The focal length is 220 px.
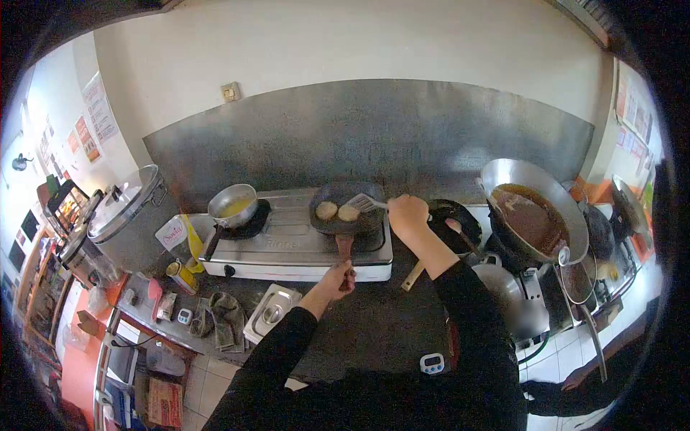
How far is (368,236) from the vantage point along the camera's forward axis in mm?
698

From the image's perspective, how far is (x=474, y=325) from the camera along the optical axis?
48.2 centimetres

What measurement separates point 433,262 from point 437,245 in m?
0.033

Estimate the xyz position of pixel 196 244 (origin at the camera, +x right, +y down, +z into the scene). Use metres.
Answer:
(-0.547, 0.122, 0.764)

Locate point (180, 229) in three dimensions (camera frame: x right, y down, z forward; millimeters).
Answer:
(-581, 56, 701)

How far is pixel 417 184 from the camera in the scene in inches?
39.61

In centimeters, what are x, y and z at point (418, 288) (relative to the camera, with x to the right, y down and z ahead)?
(25.1, 21.7, 58.4)

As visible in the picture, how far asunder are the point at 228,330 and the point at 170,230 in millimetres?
430

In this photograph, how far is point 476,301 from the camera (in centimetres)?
52.1

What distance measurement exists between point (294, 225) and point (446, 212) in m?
0.638

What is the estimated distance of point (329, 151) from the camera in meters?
0.952

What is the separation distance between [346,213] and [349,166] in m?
0.346

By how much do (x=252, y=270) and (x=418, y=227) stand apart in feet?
1.937

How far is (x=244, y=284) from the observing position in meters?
0.727

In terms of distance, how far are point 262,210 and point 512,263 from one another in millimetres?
944

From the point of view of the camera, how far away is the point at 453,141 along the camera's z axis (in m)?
0.844

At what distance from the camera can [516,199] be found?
65.2 cm

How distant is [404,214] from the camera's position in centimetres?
41.0
